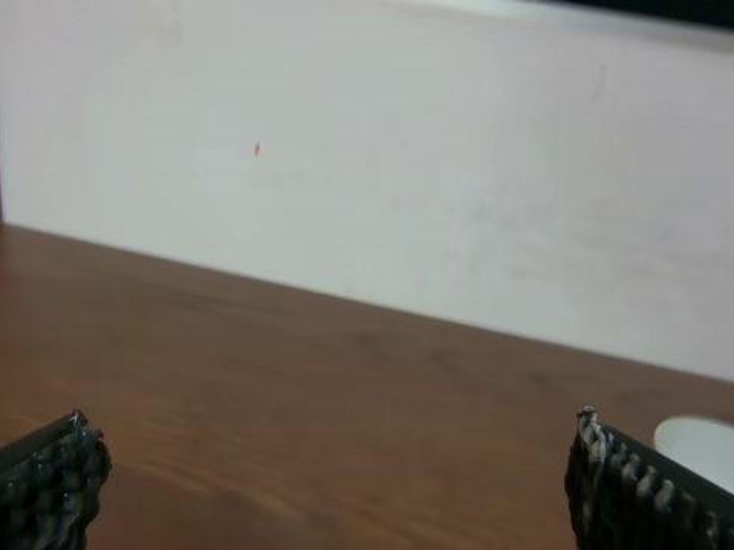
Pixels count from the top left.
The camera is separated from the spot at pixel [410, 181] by 59.5 centimeters.
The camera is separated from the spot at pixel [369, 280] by 64.2 centimeters.
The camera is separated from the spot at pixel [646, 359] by 64.3 centimeters.
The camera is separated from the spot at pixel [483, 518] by 35.3 centimeters.
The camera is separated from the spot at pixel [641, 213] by 58.2 centimeters.
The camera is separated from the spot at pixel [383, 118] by 57.4 centimeters.
